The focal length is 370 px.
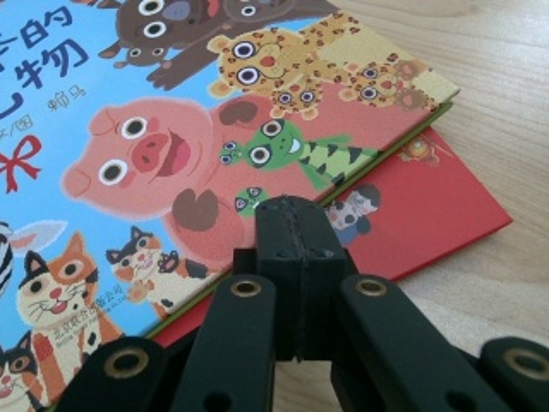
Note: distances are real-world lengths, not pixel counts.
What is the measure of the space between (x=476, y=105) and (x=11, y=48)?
0.187 m

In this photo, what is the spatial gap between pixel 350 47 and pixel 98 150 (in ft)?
0.312

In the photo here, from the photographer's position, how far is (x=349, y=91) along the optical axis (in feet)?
0.413

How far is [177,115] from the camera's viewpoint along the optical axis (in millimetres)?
127

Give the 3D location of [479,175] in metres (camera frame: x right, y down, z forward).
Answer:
(0.068, -0.010, 0.127)

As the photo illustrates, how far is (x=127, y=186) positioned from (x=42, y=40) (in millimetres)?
88

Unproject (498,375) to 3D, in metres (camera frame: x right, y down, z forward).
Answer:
(0.032, 0.024, 0.055)

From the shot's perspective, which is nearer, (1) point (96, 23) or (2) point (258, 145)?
(2) point (258, 145)

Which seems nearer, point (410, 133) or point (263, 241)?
point (263, 241)

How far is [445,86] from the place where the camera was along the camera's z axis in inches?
4.85

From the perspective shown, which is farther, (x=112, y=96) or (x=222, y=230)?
(x=112, y=96)

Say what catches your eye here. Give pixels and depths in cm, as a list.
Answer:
- red book (422, 213): 11.3 cm
- blue cover (105, 155): 12.2 cm

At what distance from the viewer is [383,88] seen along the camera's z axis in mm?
125

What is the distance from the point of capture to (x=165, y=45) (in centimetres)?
14.2

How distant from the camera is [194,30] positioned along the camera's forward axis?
0.145 m

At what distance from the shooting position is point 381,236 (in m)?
0.111

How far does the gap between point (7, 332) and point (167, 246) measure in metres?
0.050

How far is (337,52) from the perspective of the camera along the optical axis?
13.3 cm
